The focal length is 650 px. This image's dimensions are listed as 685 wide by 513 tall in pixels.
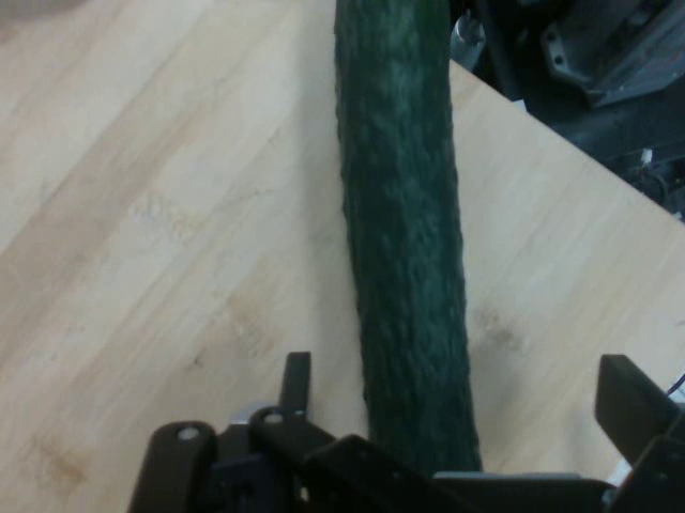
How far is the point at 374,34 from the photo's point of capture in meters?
0.208

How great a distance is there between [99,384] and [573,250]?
0.174m

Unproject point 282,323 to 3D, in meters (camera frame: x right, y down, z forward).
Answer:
(-0.022, 0.024, 0.229)

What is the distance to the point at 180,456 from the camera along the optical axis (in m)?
0.116

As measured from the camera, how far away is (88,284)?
0.749ft

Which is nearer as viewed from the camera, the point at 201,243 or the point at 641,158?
the point at 201,243

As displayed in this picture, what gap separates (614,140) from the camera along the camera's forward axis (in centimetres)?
62.8

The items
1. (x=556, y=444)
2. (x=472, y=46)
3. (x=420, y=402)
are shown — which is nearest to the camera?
(x=420, y=402)

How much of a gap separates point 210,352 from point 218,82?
0.099 meters

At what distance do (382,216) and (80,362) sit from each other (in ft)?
0.380

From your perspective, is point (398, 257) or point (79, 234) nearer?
point (398, 257)

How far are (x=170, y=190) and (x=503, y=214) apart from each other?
0.121 metres

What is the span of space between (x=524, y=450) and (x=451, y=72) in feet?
0.458

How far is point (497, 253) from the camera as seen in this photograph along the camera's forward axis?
0.770 feet

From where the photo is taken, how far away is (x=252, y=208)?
23.4 centimetres

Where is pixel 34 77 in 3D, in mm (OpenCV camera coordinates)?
(-112, -65, 238)

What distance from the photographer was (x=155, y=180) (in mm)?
234

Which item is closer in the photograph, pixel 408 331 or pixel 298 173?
pixel 408 331

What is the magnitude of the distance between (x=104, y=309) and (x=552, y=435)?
6.38 inches

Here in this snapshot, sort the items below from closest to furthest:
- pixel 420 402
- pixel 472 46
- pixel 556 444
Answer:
1. pixel 420 402
2. pixel 556 444
3. pixel 472 46

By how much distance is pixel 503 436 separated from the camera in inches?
8.88

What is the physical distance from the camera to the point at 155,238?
9.11 inches

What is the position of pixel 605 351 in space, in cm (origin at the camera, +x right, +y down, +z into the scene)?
(9.3, 3.4, 23.1)
